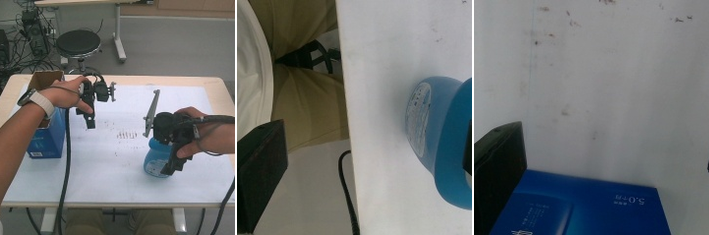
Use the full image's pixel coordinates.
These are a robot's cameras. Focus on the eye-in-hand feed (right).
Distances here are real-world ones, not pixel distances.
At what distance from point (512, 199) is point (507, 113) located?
91 millimetres

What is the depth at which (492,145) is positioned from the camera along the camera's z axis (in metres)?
0.07

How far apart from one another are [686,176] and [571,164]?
5.31 inches

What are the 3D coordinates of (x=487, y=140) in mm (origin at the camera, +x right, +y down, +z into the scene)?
(-37, 8, 76)

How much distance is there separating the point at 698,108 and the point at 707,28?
0.251 ft

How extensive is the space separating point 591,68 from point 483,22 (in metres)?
0.12

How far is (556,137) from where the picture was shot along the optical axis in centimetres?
24.0

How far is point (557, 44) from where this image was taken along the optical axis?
0.21m

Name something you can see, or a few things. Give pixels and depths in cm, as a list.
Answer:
- blue box (584, 207): 20.8 cm

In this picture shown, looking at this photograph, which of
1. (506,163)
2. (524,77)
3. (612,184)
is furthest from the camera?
(612,184)

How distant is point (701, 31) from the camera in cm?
19.6

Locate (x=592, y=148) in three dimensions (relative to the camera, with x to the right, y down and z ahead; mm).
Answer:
(2, 35, 241)

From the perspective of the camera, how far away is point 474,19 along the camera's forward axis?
209 millimetres

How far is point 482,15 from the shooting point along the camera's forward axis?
0.680ft

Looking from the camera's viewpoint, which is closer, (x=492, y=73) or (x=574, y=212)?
(x=574, y=212)

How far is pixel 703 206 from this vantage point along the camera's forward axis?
255mm

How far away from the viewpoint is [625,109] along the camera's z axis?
0.22 m

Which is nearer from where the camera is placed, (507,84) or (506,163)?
(506,163)
